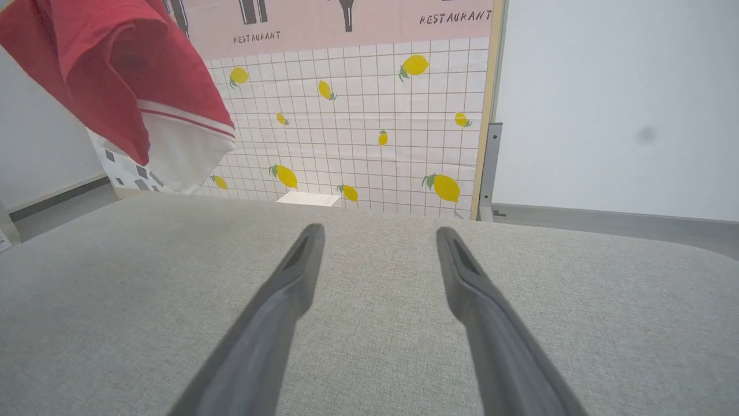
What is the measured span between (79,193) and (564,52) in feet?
8.312

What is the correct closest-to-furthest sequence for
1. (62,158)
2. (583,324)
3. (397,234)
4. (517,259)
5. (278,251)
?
1. (583,324)
2. (517,259)
3. (278,251)
4. (397,234)
5. (62,158)

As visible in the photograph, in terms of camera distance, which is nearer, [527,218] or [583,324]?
[583,324]

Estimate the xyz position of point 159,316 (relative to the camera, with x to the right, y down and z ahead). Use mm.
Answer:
(-202, 105, 265)

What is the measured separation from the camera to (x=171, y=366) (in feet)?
0.725

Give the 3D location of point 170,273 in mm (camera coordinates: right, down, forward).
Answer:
(-231, 77, 323)

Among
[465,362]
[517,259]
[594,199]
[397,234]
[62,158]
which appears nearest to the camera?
[465,362]

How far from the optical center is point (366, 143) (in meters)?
0.912

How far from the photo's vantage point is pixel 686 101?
0.762 metres

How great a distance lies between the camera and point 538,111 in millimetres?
889

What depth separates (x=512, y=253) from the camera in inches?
13.08

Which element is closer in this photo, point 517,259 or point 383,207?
point 517,259

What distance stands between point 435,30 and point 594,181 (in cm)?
71.3

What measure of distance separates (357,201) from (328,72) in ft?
1.393

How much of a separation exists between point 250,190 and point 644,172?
54.44 inches

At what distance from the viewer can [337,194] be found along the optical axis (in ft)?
3.407

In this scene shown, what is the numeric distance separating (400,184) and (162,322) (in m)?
0.764

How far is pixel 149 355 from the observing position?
0.230 m

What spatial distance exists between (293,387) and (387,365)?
0.070 m

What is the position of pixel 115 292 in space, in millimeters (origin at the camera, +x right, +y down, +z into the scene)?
(-277, 94, 299)

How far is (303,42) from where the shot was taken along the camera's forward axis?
0.830 meters

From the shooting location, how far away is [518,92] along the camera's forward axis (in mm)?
882

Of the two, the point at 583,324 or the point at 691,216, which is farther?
the point at 691,216
